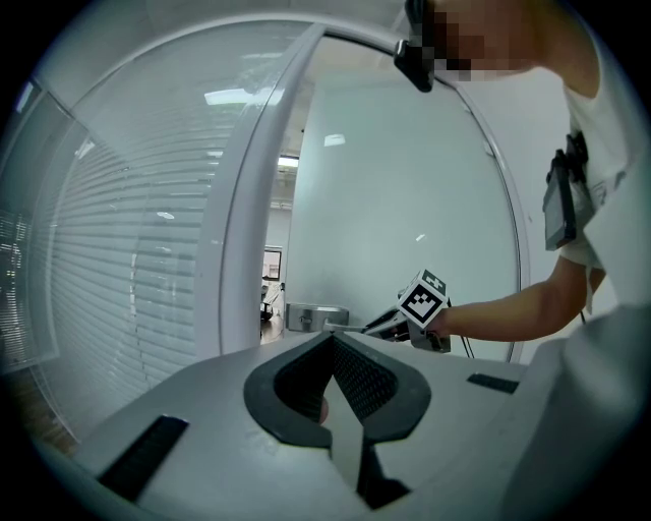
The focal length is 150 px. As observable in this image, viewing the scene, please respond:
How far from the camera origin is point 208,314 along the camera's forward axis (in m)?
0.169

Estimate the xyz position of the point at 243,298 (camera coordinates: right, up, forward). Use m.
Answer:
(-0.104, -0.051, 0.177)

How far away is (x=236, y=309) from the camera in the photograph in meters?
0.174

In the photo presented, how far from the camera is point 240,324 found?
0.575 feet

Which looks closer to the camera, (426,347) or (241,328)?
(241,328)

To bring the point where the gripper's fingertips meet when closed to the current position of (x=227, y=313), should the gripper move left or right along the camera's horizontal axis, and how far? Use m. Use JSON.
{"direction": "left", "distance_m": 0.136}

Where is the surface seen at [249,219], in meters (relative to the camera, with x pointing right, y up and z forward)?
(-0.100, 0.052, 0.185)

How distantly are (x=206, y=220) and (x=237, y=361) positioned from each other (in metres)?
0.197

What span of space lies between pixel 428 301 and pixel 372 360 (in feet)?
0.738

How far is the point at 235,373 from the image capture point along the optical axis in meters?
0.055

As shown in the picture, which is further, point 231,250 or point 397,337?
point 397,337

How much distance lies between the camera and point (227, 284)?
0.173 metres

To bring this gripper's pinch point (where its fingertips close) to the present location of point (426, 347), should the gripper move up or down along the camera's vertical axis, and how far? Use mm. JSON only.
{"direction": "down", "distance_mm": 129}

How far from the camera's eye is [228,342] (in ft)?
0.560

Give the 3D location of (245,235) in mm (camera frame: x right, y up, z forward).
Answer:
(-103, 30, 182)

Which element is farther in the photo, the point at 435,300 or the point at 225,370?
the point at 435,300

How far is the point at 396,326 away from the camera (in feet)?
0.906

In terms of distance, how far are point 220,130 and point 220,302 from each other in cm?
28.6

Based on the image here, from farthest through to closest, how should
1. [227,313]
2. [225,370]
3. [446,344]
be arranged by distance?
[446,344] → [227,313] → [225,370]

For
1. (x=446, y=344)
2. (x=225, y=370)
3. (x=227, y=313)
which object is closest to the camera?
(x=225, y=370)

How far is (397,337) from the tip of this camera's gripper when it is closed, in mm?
259

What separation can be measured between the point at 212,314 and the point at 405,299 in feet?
1.002

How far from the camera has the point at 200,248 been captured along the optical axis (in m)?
0.175

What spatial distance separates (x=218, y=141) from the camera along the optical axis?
0.617 feet

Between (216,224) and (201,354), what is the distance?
18.6cm

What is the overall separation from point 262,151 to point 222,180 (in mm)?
75

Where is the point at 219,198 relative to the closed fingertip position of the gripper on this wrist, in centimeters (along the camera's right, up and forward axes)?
(-15.7, 13.7, 7.1)
